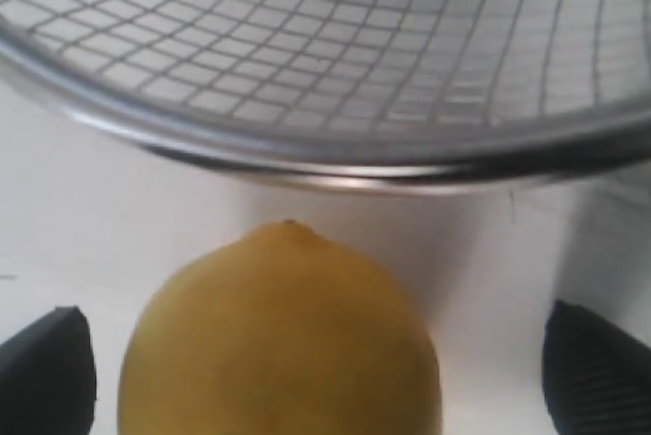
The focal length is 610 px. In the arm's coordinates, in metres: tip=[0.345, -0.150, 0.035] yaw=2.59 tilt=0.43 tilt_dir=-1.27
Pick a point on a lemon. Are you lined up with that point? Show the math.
Lemon: pixel (279, 377)
Spot straight below the gripper: (320, 349)
Gap right in the picture ≈ 0.004 m
Gap up in the picture ≈ 0.006 m (as if seen from straight overhead; perspective puts the point's pixel below the landing spot)
Picture right, in the arm's axes = (cos(yaw), sin(yaw)) = (cos(2.59), sin(2.59)) = (-0.852, 0.524)
Picture up, in the arm's axes = (-sin(yaw), cos(yaw)) = (-0.524, -0.852)
Move = gap right · picture right + gap up · picture up = 0.004 · (-0.852, 0.524) + 0.006 · (-0.524, -0.852) = (-0.007, -0.003) m
Target = tip + move = (0.345, -0.150) + (-0.007, -0.003) = (0.338, -0.153) m
Length of the move = √((-0.007)² + (-0.003)²) = 0.008 m
Lined up (within 0.02 m)? 0.008 < 0.02, so yes
